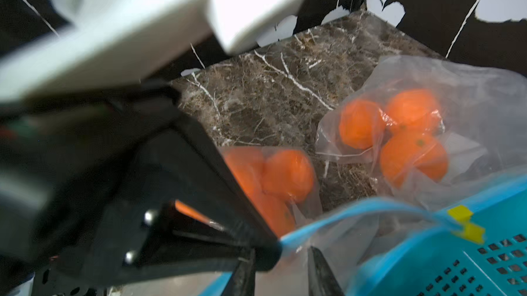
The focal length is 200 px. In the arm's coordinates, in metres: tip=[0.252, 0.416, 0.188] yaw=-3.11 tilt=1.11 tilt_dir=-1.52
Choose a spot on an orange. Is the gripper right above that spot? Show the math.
Orange: at (413, 151)
Spot straight below the gripper: (280, 259)
Error right in the image ≈ 0.159 m
Error up in the image ≈ 0.126 m
Image right, in the arm's axes = (cos(yaw), sin(yaw)) = (cos(-3.11), sin(-3.11)) = (-1.000, -0.032)
Image up, in the arm's axes = (-sin(yaw), cos(yaw)) = (0.032, -1.000)
Move = error right × image right + error up × image up = 0.159 × (-1.000, -0.032) + 0.126 × (0.032, -1.000) = (-0.155, -0.131) m
New position = tip + move = (0.252, 0.416) + (-0.155, -0.131) = (0.097, 0.285) m
Length of the move = √((-0.155)² + (-0.131)²) = 0.203 m
Lined up (within 0.02 m)? 0.203 ≥ 0.02, so no
